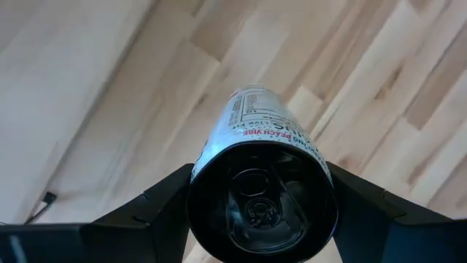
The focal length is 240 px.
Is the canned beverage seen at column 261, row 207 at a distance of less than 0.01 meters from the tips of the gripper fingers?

no

